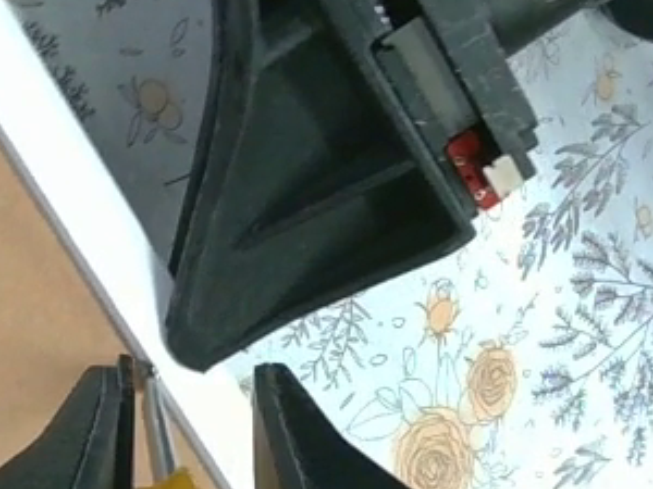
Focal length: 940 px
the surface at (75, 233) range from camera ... 8.7 inches
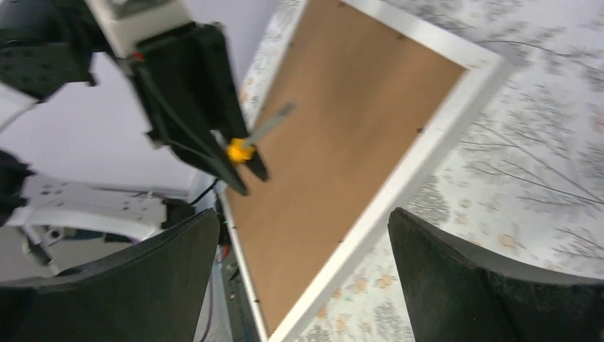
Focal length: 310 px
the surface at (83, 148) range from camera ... 29.0 inches
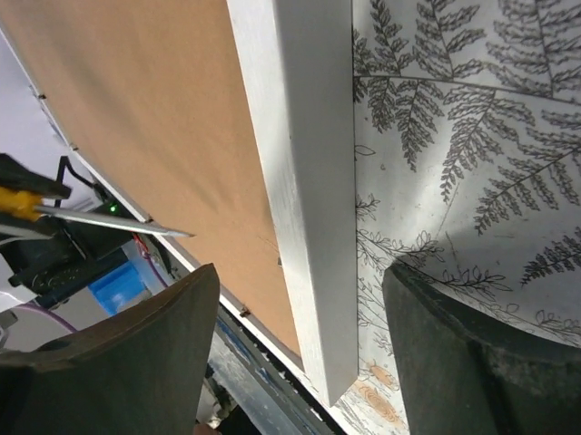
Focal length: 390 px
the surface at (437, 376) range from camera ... 3.4 inches
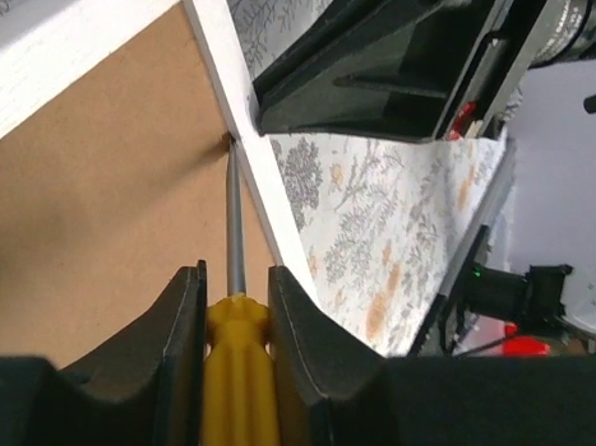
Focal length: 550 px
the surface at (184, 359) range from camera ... 3.2 inches
